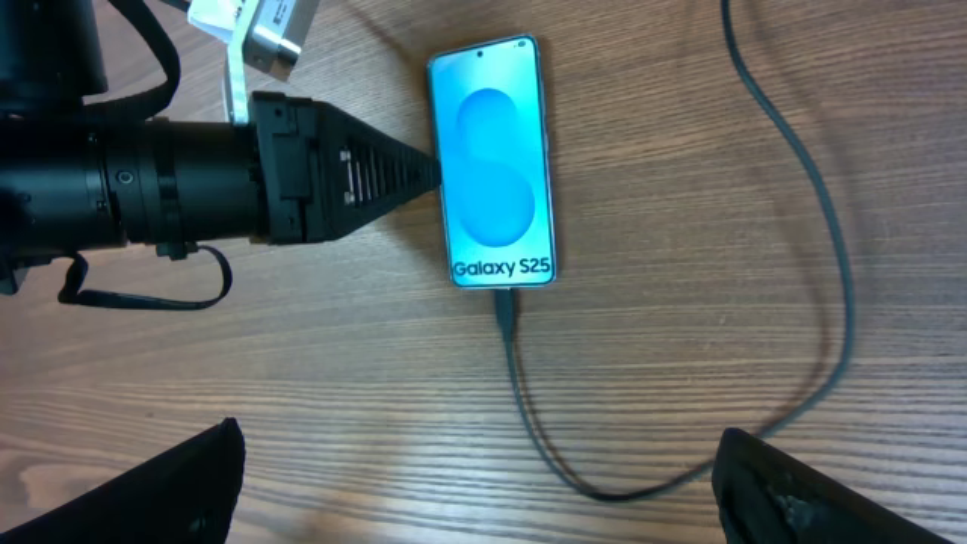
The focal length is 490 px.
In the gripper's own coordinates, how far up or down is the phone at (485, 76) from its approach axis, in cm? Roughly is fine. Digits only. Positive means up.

6

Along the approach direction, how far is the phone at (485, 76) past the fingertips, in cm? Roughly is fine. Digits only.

24

